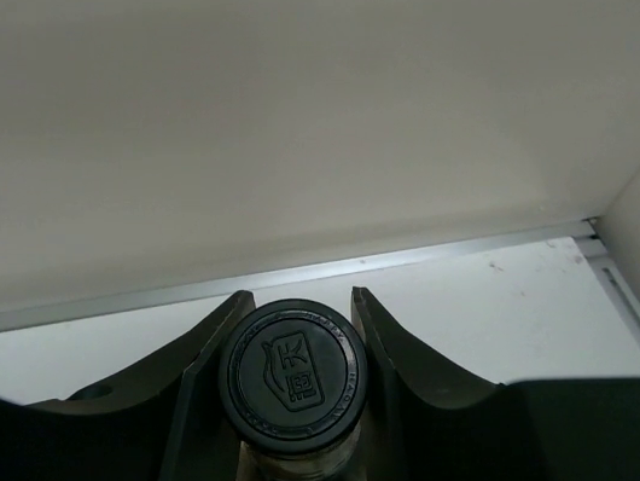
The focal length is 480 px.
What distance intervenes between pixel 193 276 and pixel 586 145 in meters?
0.436

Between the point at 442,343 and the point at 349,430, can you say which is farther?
the point at 442,343

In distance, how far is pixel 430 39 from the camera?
0.343 m

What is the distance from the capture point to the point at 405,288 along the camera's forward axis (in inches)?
20.73

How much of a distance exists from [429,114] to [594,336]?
29.9 cm

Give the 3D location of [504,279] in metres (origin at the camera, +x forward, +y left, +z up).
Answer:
(0.534, -0.207, -0.044)

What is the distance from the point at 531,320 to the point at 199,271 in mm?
362

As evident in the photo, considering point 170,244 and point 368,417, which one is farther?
point 170,244

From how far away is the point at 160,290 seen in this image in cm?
52.4

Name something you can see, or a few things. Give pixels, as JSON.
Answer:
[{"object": "tall clear black-capped bottle", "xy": [294, 383]}]

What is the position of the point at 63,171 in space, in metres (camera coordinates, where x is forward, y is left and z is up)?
(0.371, 0.203, 0.055)

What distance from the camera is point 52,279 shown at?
1.583 ft

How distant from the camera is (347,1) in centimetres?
30.7

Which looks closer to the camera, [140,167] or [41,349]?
[140,167]

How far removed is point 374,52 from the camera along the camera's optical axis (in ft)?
1.125

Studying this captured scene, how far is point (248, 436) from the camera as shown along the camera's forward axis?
90 millimetres

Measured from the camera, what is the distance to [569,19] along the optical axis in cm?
35.3

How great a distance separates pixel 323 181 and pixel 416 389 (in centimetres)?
38.3
